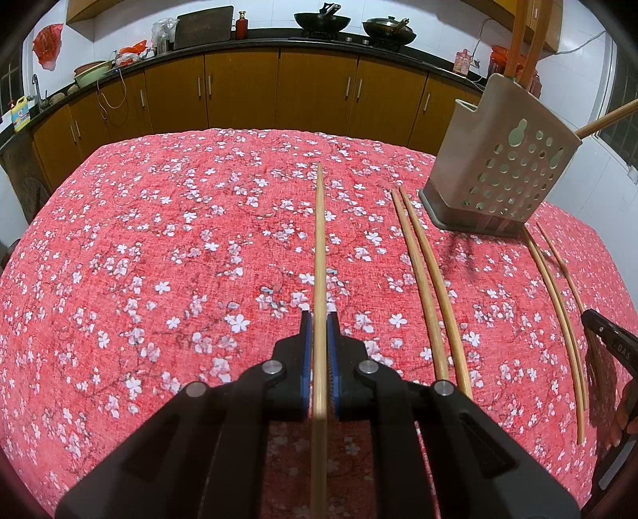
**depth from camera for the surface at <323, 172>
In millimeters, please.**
Roughly 224 millimeters.

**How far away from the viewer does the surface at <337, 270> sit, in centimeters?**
Roughly 15.4 centimeters.

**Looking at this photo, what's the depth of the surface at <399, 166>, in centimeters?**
Roughly 25.6 centimeters.

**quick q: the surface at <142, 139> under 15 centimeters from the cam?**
No.

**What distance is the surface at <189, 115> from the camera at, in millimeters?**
Roughly 1018 millimeters.

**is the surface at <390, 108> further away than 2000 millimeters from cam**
No.

